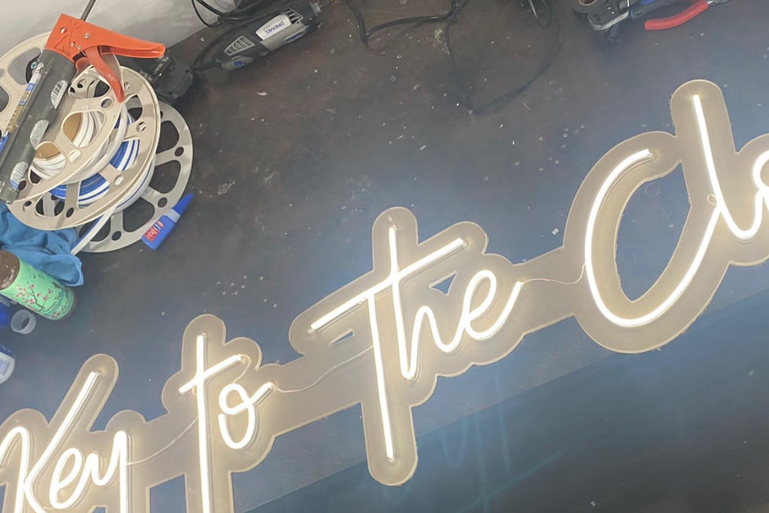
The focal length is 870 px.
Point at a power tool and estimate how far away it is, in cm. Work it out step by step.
Location: (264, 36)
Edge pixels: (203, 65), (319, 8)
Size in the image = √((319 - 203)² + (65 - 8)²) = 129 px
Actual size ≈ 20.6 cm
Depth = focal length × actual size / size in the image = 870 × 20.6 / 129 = 138.9 cm
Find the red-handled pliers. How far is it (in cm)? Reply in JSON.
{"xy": [699, 6], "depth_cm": 120.1}
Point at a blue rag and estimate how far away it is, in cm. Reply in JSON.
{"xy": [30, 244], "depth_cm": 134.1}
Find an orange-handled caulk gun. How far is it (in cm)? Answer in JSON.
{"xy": [48, 97], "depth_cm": 116.9}
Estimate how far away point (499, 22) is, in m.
1.304
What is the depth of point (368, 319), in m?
1.142
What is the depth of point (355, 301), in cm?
114.2
